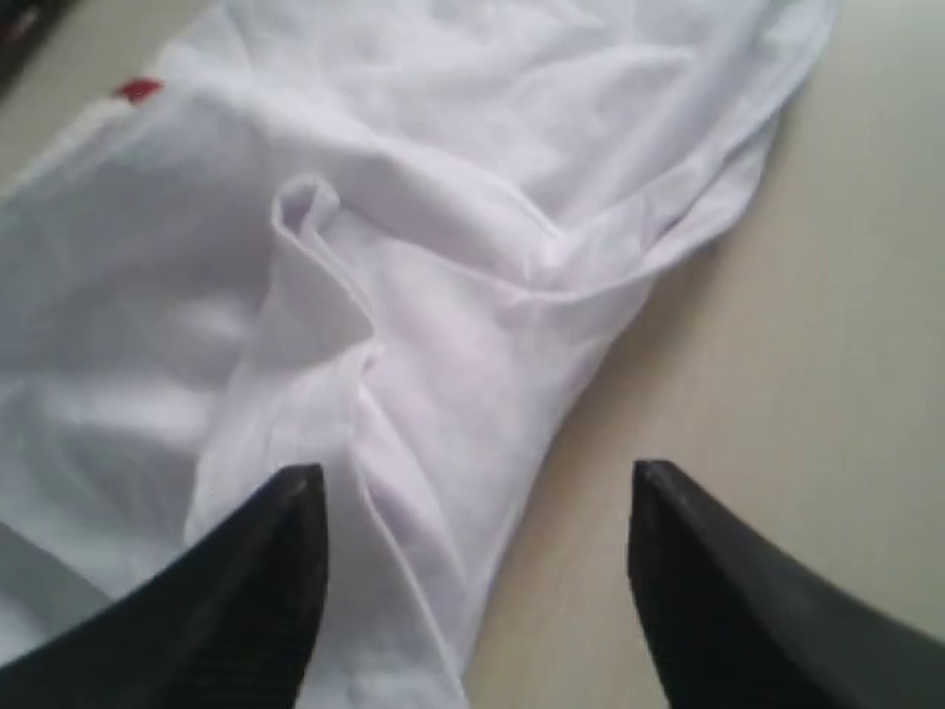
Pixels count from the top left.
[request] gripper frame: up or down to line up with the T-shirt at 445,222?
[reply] up
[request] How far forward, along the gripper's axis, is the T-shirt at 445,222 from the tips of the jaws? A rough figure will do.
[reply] around 9 centimeters
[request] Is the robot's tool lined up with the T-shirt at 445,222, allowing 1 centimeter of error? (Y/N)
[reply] N
